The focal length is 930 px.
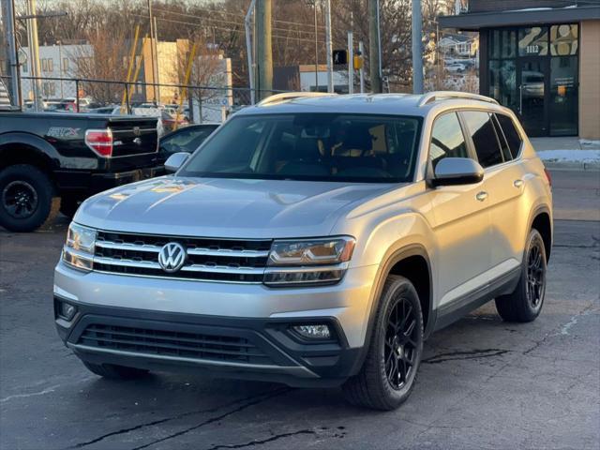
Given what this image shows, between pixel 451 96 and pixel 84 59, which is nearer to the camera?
pixel 451 96

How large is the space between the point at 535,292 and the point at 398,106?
2280 millimetres

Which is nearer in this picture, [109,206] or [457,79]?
[109,206]

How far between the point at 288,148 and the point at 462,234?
4.21 feet

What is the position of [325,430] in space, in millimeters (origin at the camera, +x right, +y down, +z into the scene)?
(139, 1106, 5000)

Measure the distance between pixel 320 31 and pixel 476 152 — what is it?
207 feet

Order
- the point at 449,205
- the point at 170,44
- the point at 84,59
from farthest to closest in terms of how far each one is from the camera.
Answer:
the point at 170,44 → the point at 84,59 → the point at 449,205

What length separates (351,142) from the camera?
608 cm

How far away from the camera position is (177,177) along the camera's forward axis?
620 cm

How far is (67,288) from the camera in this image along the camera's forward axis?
203 inches

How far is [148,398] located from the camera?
5578mm

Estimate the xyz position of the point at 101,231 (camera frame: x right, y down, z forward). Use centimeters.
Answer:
(-108, 3, 507)

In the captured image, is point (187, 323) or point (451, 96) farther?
point (451, 96)

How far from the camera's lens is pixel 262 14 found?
17.5 meters

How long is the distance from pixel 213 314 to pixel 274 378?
462 mm

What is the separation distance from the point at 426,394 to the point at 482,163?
1941 mm

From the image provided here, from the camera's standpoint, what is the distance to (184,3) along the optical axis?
7112 cm

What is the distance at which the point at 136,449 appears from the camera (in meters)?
4.73

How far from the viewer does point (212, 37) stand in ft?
222

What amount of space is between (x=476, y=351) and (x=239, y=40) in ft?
209

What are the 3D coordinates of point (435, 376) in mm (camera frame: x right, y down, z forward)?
(877, 981, 6023)

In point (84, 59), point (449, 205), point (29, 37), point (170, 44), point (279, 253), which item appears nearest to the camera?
point (279, 253)

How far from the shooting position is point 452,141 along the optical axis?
253 inches
